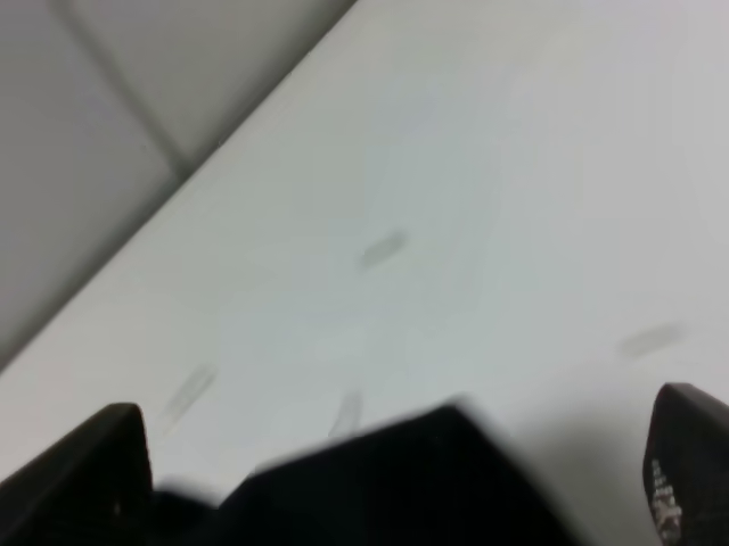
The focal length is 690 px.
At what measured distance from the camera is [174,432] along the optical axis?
1.253 feet

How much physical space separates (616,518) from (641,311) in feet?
0.31

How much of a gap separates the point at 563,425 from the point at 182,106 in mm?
410

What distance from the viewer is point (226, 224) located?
1.715 feet

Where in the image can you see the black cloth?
(399, 484)

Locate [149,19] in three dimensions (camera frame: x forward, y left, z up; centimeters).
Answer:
(52.4, 16.0, 18.7)

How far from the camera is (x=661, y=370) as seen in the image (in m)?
0.30

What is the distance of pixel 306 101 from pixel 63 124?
19.2 cm

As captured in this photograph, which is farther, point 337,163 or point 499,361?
point 337,163

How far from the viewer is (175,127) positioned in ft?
1.88

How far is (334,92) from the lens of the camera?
22.87 inches

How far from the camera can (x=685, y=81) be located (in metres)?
0.39

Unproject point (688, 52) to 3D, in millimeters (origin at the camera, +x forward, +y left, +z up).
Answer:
(398, -185, 123)

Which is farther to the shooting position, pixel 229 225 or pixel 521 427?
pixel 229 225

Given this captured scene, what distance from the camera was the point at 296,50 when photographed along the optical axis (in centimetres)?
65.5

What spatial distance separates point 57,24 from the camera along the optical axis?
1.575ft

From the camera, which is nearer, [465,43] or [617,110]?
[617,110]

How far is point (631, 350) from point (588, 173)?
4.28 inches
